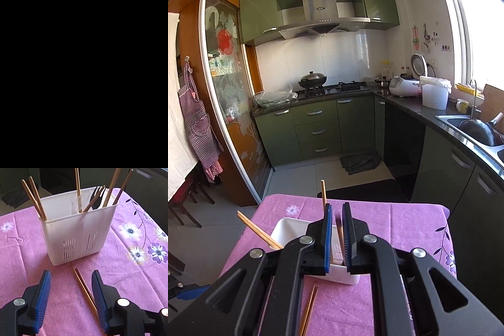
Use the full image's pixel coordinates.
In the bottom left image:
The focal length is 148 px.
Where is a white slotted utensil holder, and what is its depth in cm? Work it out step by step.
Position in the image: (79, 234)
Edge pixels: (43, 234), (114, 211)
Span in the image = √((114 − 43)² + (234 − 211)²) = 75 px
Physical span ≈ 13.6 cm
Distance = focal length × physical span ÷ span in the image = 148 × 13.6 ÷ 75 = 26.8 cm
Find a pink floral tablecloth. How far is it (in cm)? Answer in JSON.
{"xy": [5, 263], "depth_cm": 35.1}
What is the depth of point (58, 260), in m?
0.331
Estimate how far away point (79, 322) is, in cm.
26.7
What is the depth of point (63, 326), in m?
0.263
